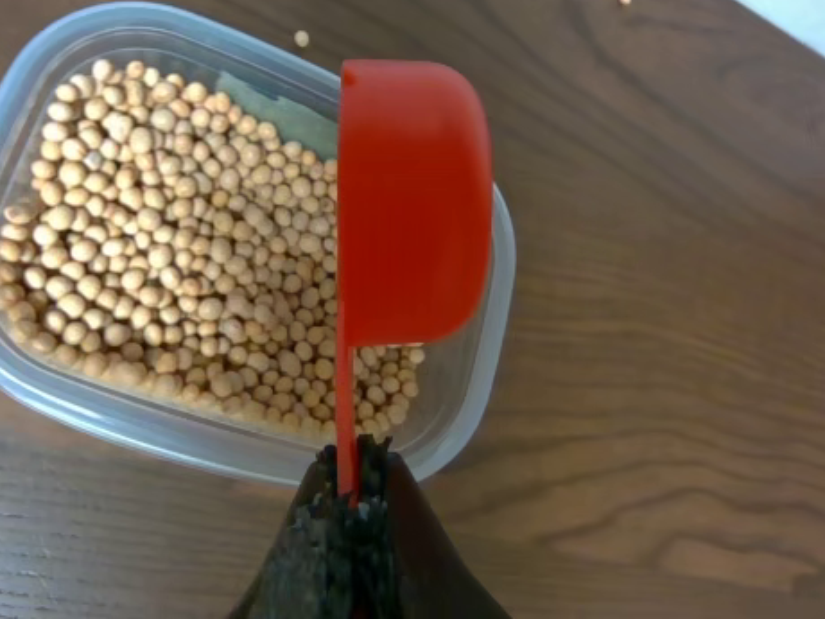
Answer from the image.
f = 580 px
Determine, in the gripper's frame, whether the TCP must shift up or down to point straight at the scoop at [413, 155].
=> Up.
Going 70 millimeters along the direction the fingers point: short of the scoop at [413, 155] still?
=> No.
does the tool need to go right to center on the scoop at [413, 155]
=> Yes.
